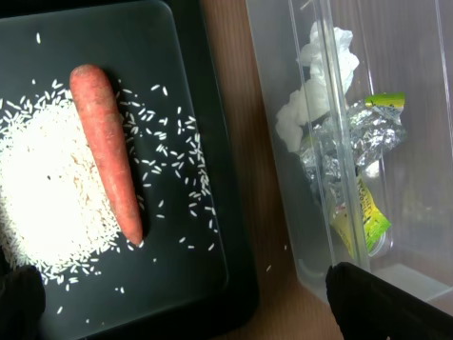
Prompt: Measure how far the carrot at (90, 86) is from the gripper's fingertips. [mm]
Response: 165 mm

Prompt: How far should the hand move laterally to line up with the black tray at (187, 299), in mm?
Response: Right by 5 mm

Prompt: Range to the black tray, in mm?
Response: 267 mm

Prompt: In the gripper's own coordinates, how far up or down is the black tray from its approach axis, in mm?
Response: Down by 144 mm

